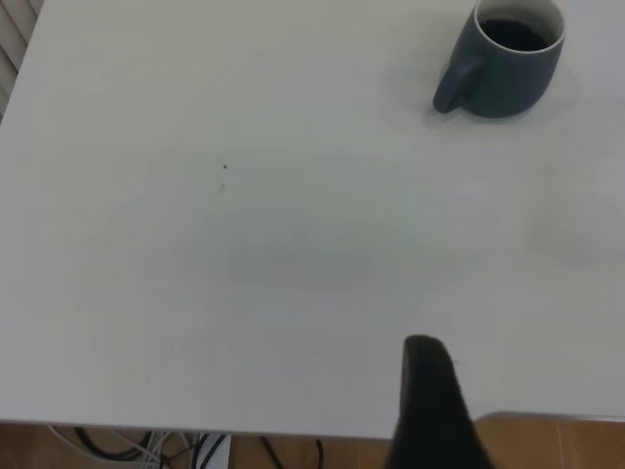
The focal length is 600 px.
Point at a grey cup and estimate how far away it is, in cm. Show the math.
Pixel: (503, 59)
Edges: (457, 40), (551, 79)
Size in the image = √((551 − 457)² + (79 − 40)²) = 102 px
Actual size ≈ 9.3 cm
Distance from the camera = focal length × actual size / size in the image = 600 × 9.3 / 102 = 54.7 cm
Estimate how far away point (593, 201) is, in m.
0.541
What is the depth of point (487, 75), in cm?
52.6
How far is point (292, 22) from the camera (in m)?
0.630
